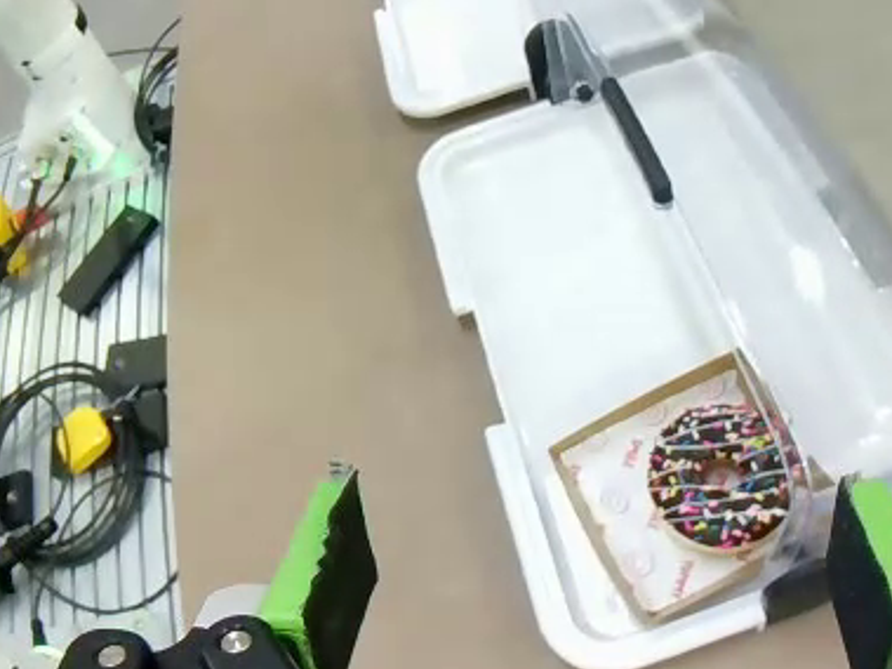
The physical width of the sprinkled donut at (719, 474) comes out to 83 millimeters.
